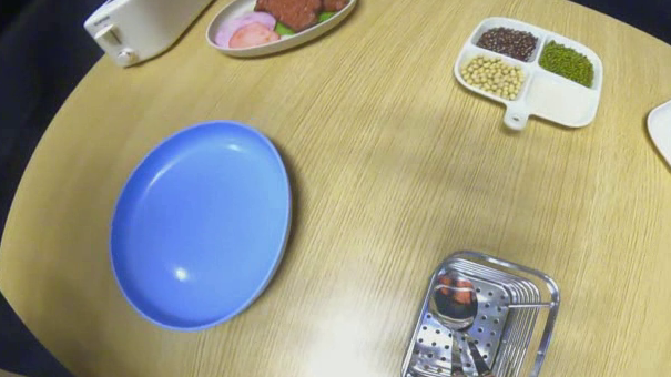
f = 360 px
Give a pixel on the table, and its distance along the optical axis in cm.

(x=402, y=186), 31 cm

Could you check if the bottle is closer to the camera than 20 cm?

I'd need a view that shows the bottle, and this one doesn't.

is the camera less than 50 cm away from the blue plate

Yes.

